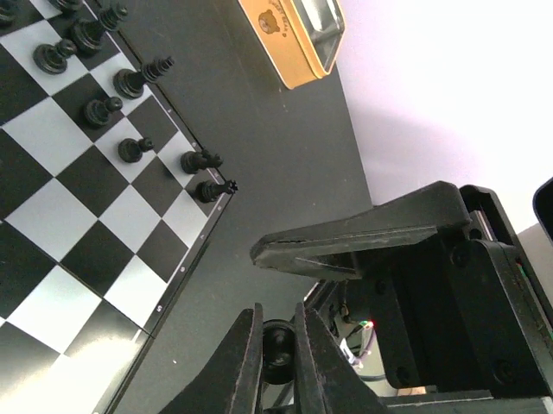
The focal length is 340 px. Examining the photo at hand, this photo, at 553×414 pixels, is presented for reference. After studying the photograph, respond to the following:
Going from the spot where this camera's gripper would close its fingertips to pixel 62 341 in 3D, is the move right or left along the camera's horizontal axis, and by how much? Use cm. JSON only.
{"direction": "left", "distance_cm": 10.9}

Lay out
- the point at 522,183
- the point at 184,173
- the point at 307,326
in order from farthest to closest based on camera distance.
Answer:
the point at 522,183 → the point at 184,173 → the point at 307,326

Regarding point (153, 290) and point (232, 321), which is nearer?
point (153, 290)

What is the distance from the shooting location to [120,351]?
19.3cm

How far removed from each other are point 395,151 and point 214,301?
1.773ft

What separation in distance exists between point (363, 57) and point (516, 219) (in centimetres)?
42.6

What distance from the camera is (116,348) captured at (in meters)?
0.191

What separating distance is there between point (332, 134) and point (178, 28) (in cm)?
32.7

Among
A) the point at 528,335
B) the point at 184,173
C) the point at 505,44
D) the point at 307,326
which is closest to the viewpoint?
the point at 307,326

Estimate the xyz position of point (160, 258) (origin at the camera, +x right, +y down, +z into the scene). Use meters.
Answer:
(-0.078, 0.033, 0.225)

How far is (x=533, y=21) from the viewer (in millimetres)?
536

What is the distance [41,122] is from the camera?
0.573 ft

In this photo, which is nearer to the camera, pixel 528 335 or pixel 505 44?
pixel 528 335

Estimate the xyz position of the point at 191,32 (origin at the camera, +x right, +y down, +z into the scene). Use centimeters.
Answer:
(-7.9, -16.2, 30.8)

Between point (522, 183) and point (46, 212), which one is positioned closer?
point (46, 212)

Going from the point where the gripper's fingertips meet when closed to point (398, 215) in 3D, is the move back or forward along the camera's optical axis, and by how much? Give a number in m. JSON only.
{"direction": "forward", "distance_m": 0.025}

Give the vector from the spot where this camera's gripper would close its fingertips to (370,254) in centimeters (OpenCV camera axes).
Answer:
(4.0, -1.3, 5.5)

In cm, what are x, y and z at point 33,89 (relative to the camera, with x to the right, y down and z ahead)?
(-12.7, -6.2, 17.3)

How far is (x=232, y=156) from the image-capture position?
0.331 meters

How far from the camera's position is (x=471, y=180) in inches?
25.34

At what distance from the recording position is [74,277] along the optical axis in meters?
0.177

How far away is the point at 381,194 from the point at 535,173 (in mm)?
273

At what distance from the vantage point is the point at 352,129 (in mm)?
658

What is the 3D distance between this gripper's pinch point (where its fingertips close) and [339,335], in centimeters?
39.6

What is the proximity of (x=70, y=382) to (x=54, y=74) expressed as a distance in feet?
0.534

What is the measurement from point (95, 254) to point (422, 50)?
64.7 centimetres

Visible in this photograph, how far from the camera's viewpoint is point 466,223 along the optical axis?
0.123 meters
